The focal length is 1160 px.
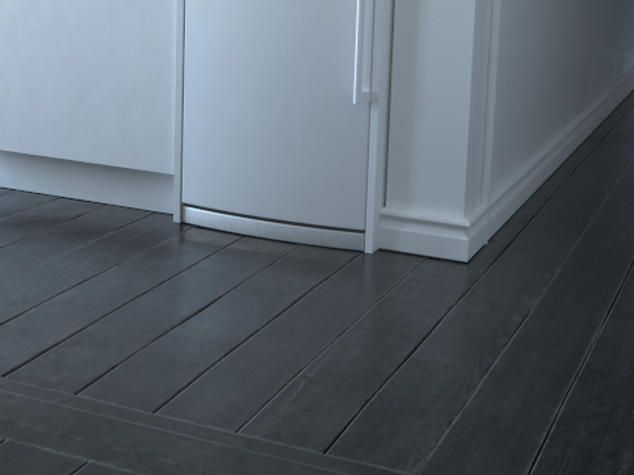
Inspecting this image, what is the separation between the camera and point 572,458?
214 centimetres

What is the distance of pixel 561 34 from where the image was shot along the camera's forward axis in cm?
417

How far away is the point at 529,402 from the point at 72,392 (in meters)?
0.89

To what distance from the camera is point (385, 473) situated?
2.05 m

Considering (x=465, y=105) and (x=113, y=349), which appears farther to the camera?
(x=465, y=105)

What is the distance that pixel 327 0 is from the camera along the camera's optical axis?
306 centimetres

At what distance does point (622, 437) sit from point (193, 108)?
5.28 ft

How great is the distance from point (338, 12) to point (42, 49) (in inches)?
39.0

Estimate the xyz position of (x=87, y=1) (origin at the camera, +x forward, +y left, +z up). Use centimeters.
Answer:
(338, 69, 70)

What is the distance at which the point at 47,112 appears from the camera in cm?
353

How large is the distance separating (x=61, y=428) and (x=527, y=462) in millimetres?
832

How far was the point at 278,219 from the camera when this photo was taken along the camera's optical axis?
328 centimetres

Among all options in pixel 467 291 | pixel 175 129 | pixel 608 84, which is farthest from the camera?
pixel 608 84

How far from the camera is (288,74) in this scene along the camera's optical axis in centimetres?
316

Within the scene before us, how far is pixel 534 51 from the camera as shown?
3777 millimetres

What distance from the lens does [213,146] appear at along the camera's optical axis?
10.9 ft

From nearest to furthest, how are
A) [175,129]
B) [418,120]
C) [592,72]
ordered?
[418,120] → [175,129] → [592,72]

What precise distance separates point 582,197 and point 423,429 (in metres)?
1.88

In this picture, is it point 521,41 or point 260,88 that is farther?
point 521,41

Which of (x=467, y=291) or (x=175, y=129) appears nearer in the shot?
(x=467, y=291)

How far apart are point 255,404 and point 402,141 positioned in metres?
1.12

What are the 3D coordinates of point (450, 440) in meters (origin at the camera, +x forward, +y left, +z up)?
(2.18, -0.24, -0.36)

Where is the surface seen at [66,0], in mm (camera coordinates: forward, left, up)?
(3407, 756, 709)
